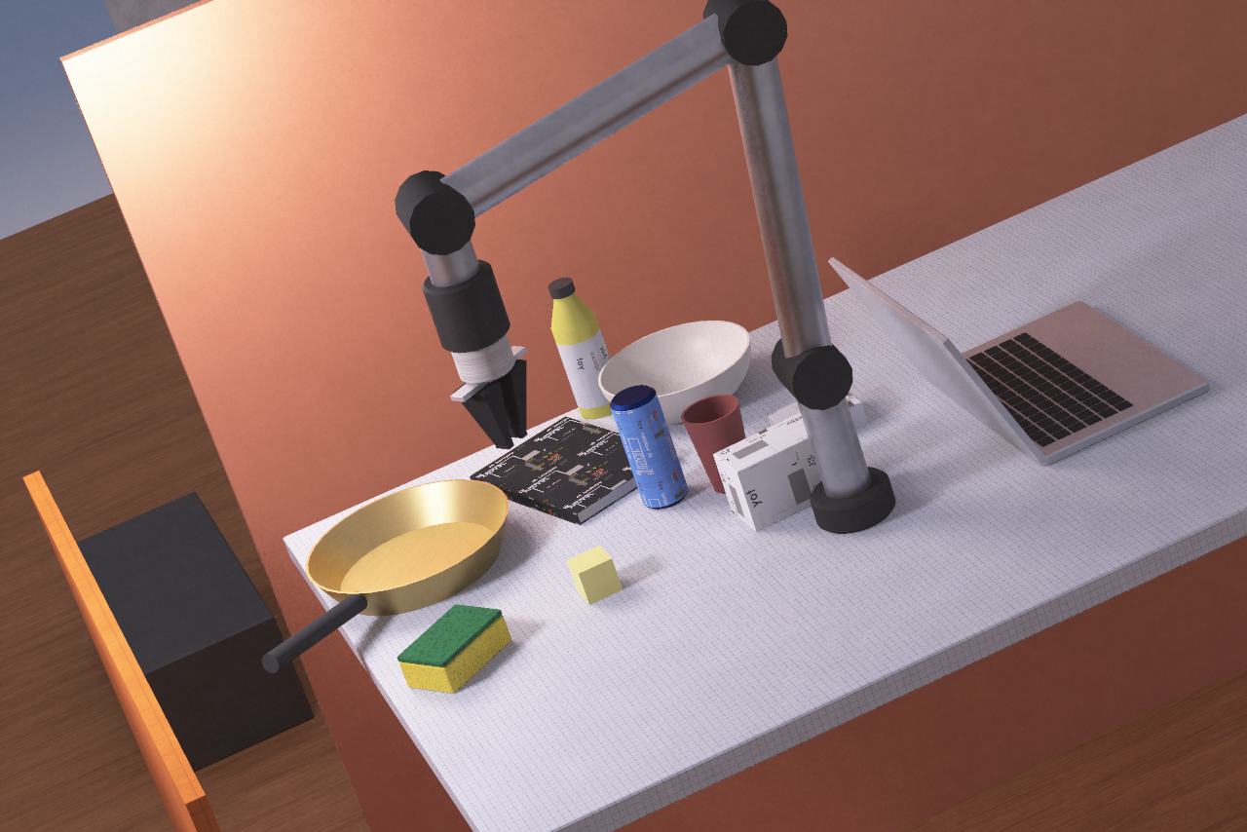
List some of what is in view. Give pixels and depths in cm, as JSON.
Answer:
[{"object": "sponge", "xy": [454, 648], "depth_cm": 349.5}, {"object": "laptop", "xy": [1042, 374], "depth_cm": 370.5}]

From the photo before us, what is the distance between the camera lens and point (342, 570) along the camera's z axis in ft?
12.486

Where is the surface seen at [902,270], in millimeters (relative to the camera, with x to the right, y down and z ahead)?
(341, -178, 4093)

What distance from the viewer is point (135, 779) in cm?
551.1

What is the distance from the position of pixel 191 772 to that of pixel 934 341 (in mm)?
918

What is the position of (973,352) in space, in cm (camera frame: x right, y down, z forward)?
(39.8, -7.3, 380.7)

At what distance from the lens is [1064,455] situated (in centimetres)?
354.2

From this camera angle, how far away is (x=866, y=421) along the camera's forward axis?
3751mm

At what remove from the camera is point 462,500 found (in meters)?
3.834

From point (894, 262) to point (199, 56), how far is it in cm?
98.2

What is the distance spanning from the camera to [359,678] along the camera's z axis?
4352mm

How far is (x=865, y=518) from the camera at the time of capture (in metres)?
3.529

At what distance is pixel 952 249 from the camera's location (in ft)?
13.460

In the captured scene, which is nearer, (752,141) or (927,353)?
(752,141)

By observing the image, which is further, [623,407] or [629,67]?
[623,407]

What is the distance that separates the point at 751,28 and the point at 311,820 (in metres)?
2.249

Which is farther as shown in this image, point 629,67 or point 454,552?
point 454,552

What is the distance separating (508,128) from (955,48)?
0.610 meters
